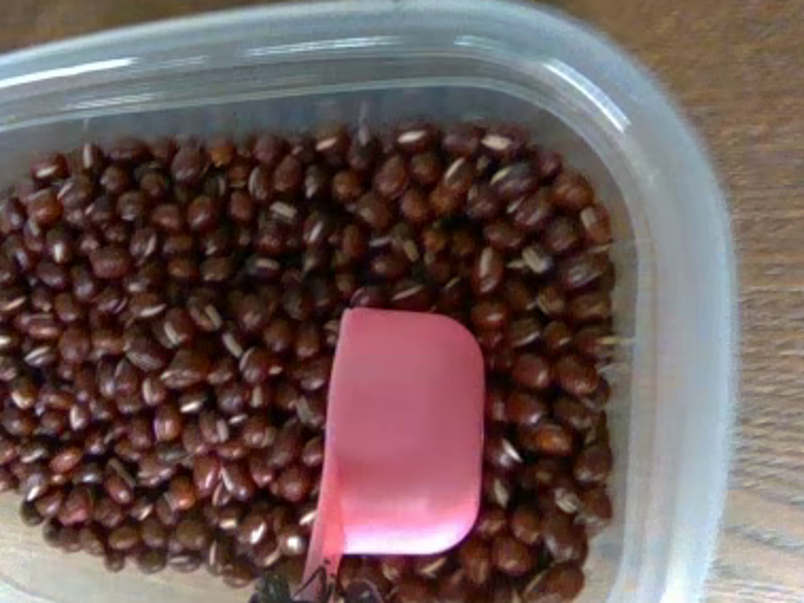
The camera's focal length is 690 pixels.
The span of the scoop at (399, 500) along its longest direction is 4.0 cm.
The real-world width of the scoop at (399, 500) is close to 2.5 cm.
